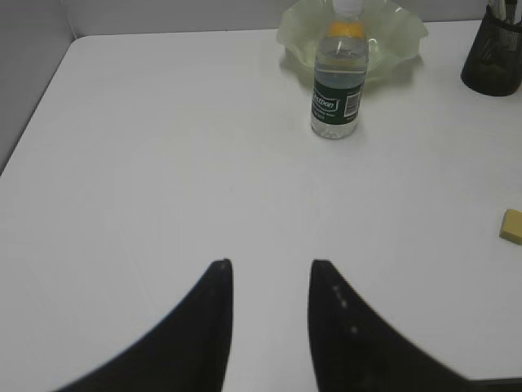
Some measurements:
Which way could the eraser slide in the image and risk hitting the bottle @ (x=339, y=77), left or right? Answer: left
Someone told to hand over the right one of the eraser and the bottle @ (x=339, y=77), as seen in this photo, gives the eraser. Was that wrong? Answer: no
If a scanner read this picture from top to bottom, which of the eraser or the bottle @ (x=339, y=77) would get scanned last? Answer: the eraser
